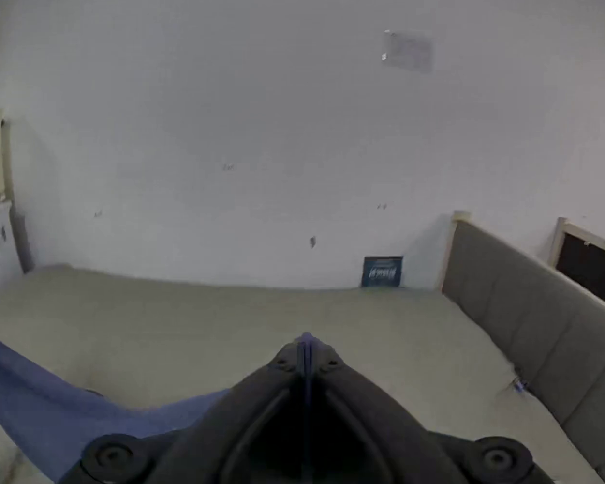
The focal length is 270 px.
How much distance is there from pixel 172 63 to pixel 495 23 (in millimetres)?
1464

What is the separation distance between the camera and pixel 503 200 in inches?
42.66

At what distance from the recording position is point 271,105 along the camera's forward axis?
936 mm

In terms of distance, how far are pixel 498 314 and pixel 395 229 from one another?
543mm

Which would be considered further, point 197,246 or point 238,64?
point 197,246

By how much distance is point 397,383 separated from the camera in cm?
63.3

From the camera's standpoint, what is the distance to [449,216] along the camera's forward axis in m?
1.099

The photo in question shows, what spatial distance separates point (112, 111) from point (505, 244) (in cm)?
157.6

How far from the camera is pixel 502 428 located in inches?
16.75

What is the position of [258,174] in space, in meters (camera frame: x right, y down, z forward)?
(-0.171, -0.254, 1.018)

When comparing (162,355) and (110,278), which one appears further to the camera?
(110,278)

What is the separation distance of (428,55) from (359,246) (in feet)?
2.826

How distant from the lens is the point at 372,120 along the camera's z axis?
96.4 cm

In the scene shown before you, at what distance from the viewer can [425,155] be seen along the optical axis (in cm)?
101.0

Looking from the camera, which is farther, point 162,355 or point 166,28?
point 166,28

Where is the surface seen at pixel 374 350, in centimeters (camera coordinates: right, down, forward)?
(21.2, 32.5, 76.7)

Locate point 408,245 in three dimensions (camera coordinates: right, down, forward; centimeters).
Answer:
(46.0, 1.7, 113.4)

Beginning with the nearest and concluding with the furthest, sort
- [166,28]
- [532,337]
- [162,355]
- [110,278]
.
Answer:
[532,337]
[162,355]
[166,28]
[110,278]

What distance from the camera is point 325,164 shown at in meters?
1.016

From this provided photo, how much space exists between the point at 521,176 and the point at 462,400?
43.64 inches

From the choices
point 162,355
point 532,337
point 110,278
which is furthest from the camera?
point 110,278

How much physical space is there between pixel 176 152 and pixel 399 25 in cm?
103.5

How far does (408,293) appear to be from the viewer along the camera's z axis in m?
1.095
